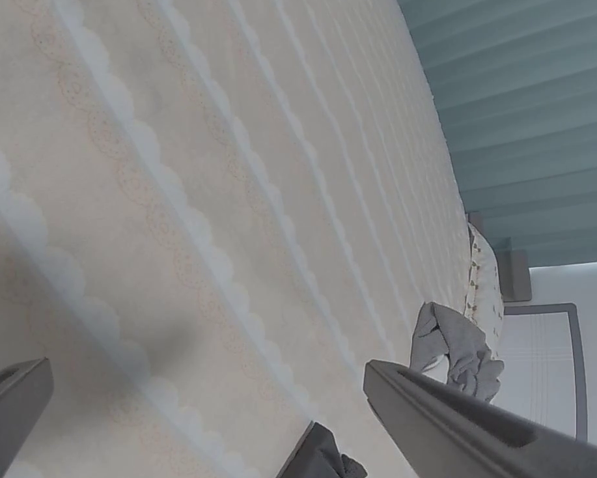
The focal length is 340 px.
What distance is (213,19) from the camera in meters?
0.215

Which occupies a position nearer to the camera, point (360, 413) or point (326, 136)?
point (326, 136)

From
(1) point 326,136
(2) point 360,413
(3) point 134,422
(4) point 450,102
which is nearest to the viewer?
(3) point 134,422

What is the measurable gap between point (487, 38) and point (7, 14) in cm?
157.7

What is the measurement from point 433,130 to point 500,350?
953 mm

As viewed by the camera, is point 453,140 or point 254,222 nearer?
point 254,222

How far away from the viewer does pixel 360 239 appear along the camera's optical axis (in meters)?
0.395

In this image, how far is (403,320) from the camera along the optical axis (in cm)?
51.9

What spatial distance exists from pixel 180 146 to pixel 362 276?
270 mm

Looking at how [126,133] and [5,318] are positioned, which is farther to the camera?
[126,133]

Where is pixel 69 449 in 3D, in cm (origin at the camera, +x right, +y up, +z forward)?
(-9.6, -9.9, 11.7)

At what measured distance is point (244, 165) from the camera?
231mm

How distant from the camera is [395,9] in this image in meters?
0.900

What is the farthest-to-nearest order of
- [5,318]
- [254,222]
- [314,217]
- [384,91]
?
1. [384,91]
2. [314,217]
3. [254,222]
4. [5,318]

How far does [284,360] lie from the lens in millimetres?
257

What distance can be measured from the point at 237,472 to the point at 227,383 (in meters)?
0.071

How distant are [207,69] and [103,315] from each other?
0.558 ft

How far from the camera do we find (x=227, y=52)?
0.225m

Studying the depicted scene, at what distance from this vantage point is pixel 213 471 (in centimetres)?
19.1

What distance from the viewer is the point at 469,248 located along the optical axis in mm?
1320

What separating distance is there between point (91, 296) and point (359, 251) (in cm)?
30.1

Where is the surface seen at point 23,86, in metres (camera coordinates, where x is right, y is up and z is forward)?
(-0.117, 0.067, 0.106)

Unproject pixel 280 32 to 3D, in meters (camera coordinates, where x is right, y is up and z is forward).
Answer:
(-0.008, 0.198, 0.295)
